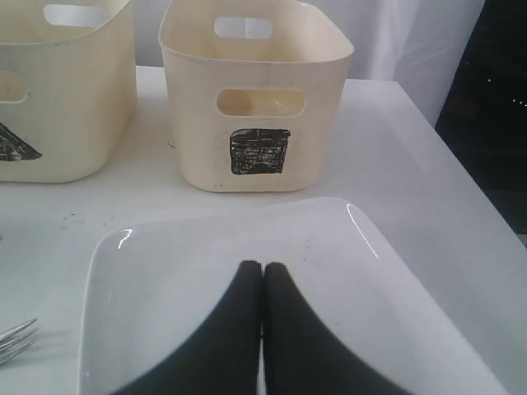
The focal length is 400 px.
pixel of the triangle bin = x=58, y=91
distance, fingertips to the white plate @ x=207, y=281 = 22.6 centimeters.
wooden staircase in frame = No.
